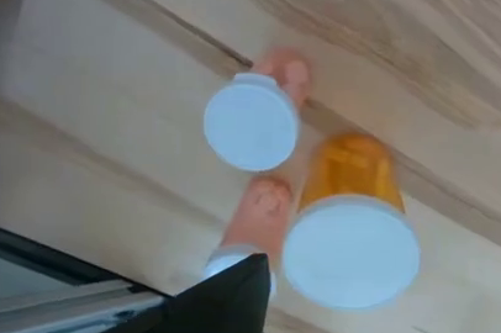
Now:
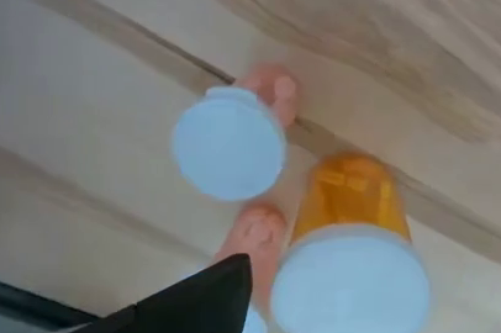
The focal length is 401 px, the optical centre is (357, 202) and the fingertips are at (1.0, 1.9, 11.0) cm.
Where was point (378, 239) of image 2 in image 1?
[375, 210]
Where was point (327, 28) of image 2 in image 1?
[338, 20]
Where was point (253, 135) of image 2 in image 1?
[273, 116]
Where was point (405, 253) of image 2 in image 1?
[399, 224]
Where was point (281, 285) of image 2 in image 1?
[289, 245]
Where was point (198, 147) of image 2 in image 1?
[226, 124]
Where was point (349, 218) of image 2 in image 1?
[350, 190]
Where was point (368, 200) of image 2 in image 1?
[367, 175]
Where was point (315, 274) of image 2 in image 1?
[319, 236]
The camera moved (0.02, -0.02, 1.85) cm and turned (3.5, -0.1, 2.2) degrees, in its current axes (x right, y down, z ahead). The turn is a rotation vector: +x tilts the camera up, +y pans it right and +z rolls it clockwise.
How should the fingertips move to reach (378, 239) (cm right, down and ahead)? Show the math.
In image 1: (375, 210)
Lens distortion: small
With the camera's turn undone = (375, 210) rotated by (-3.5, 0.1, -2.2) degrees = (377, 234)
Shift in y = 234 − 239 = -5 px, too small to triangulate
Depth by eye ≈ 10.6 cm
Right of the camera = (x − centre x) × depth ÷ focal length = (378 − 357) × 10.6 ÷ 401 = 0.6 cm
Down from the camera = (y − centre y) × depth ÷ focal length = (239 − 202) × 10.6 ÷ 401 = 1.0 cm
From the fingertips = (right, down, depth) − fingertips = (0.6, 1.0, 10.6) − (1.0, 1.9, 11.0) = (-0.4, -0.9, -0.4) cm
Is that point where the fingertips would close? yes
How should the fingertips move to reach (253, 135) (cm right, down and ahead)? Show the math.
In image 1: (273, 116)
Lens distortion: small
With the camera's turn undone = (273, 116) rotated by (-3.5, 0.1, -2.2) degrees = (272, 145)
Shift in x = 272 − 253 = 19 px
Pixels from centre = 272 − 357 = -85 px
Depth = (focal length × move right − pixels from centre × move ahead) ÷ shift = (401 × 0.02 − (-85) × 1.85) ÷ 19 = (8.02 − (-157.25)) ÷ 19 = 165.27 ÷ 19 = 8.7 cm
Right of the camera = (x − centre x) × depth ÷ focal length = (253 − 357) × 8.7 ÷ 401 = -2.3 cm
Down from the camera = (y − centre y) × depth ÷ focal length = (135 − 202) × 8.7 ÷ 401 = -1.5 cm
From the fingertips = (right, down, depth) − fingertips = (-2.3, -1.5, 8.7) − (1.0, 1.9, 11.0) = (-3.3, -3.4, -2.3) cm
Is that point where the fingertips would close? no
